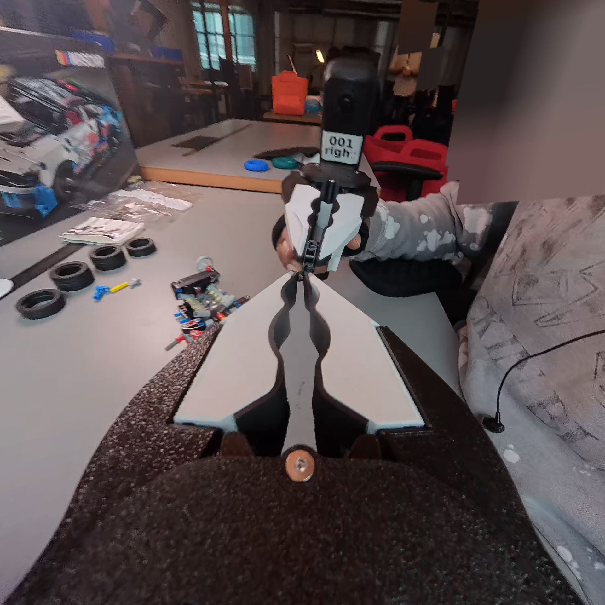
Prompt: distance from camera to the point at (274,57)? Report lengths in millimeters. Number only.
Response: 4587

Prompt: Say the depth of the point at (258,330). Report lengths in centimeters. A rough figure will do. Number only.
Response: 9

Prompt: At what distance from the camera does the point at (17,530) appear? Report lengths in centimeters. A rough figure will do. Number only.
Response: 17

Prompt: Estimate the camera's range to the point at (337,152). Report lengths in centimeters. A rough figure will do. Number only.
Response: 26

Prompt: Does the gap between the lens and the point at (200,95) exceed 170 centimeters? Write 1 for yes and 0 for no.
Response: 1

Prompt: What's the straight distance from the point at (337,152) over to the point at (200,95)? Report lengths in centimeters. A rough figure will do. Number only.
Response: 458

